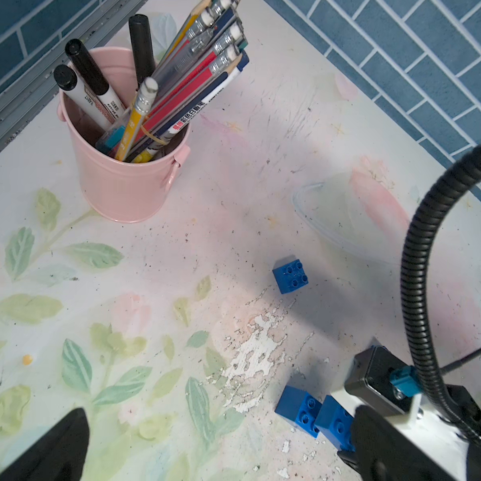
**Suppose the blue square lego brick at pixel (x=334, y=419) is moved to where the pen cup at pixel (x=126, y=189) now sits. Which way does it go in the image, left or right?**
left

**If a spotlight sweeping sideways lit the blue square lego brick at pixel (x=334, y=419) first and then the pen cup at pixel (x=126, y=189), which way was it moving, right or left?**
left

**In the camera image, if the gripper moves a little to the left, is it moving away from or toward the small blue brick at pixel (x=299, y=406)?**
away from

